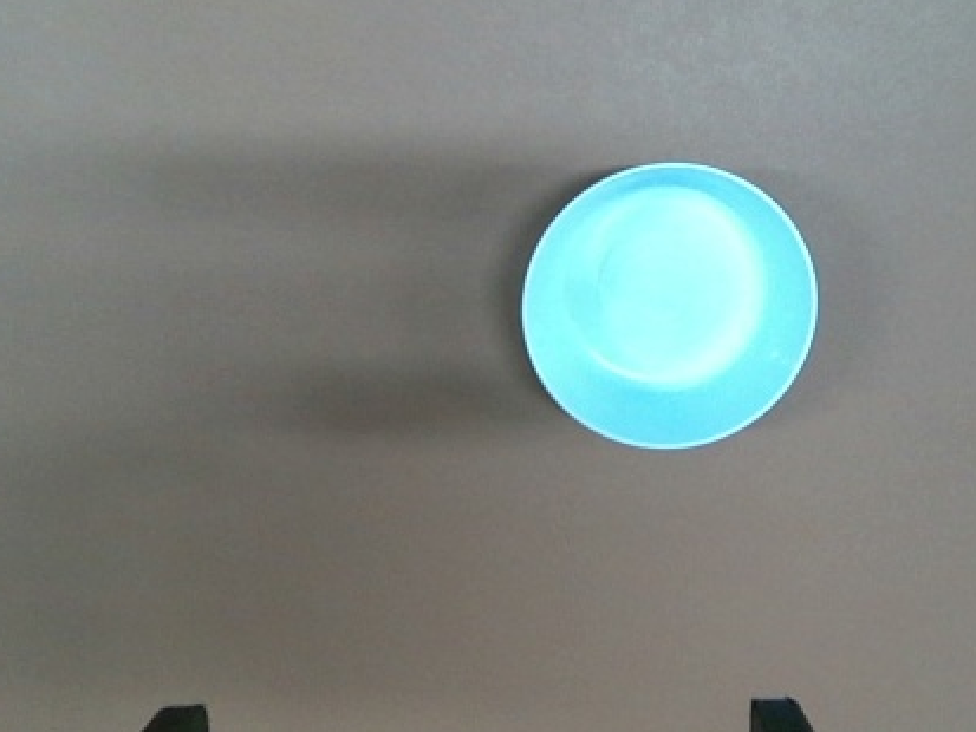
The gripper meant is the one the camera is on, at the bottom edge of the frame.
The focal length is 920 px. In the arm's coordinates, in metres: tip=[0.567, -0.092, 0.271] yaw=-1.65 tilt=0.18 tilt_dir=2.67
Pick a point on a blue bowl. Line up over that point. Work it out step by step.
Blue bowl: pixel (669, 308)
Going straight down, the gripper lands at: (552, 356)
Offset right in the image ≈ 0.054 m
Offset up in the image ≈ 0.019 m
Image right, in the arm's axes = (cos(yaw), sin(yaw)) = (cos(-1.65), sin(-1.65)) = (-0.079, -0.997)
Image up, in the arm's axes = (-sin(yaw), cos(yaw)) = (0.997, -0.079)
Move = offset right × image right + offset up × image up = 0.054 × (-0.079, -0.997) + 0.019 × (0.997, -0.079) = (0.015, -0.055) m
Goal = tip + move = (0.567, -0.092) + (0.015, -0.055) = (0.582, -0.147) m
Distance to move = √(0.015² + (-0.055)²) = 0.057 m
Lined up before the move (within 0.02 m)? 0.057 ≥ 0.02, so no
